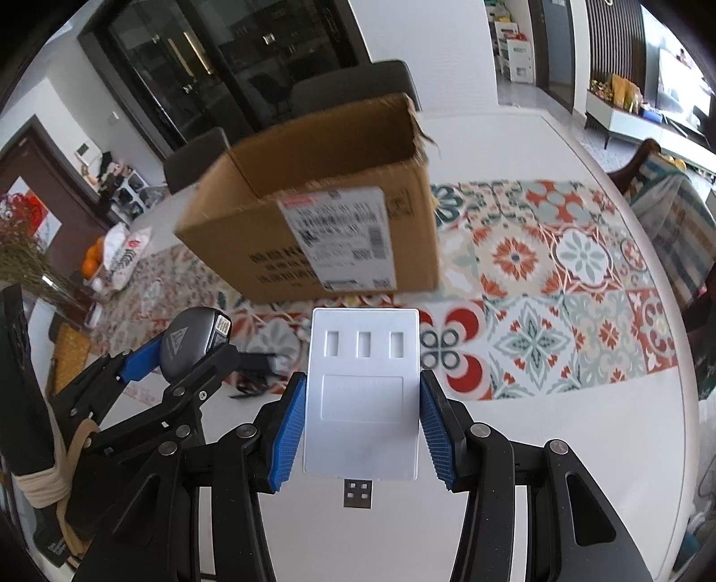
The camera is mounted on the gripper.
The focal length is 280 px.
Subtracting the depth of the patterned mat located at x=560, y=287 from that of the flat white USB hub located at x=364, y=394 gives -12.4 cm.
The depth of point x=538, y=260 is 25.7 cm.
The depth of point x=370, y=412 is 10.8 cm.
